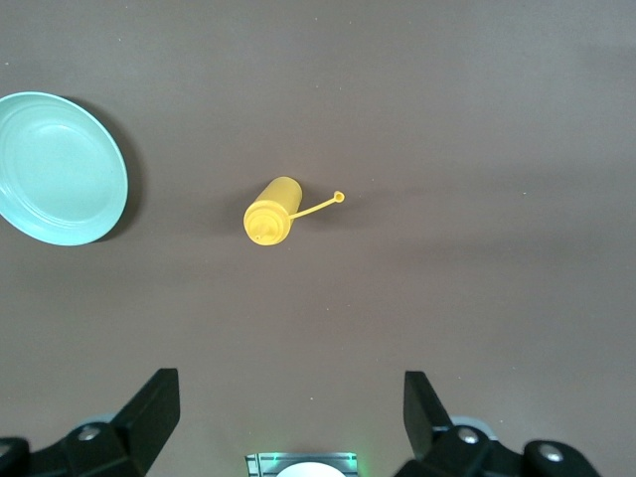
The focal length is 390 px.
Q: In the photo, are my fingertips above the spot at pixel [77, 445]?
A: yes
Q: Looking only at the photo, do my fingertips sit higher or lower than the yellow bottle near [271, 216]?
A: lower
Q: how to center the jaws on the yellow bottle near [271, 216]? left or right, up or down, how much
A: left by 35 millimeters; up by 58 millimeters
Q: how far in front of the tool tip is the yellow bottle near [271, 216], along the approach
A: 223 millimeters
